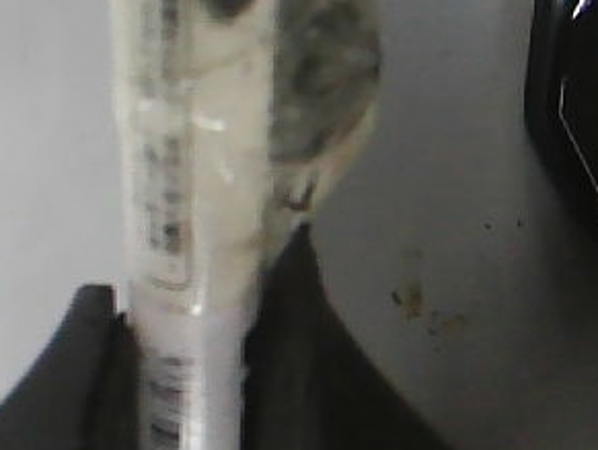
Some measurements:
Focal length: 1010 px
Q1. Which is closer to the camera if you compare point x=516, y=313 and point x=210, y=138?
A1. Closer: point x=210, y=138

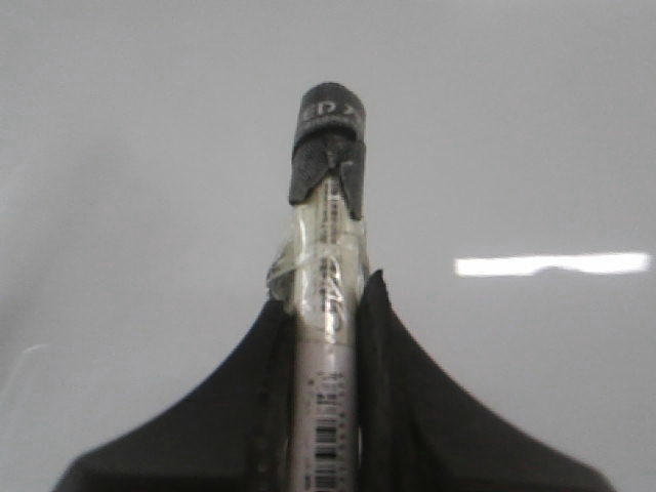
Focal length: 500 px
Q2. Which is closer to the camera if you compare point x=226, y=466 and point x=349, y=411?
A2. Closer: point x=226, y=466

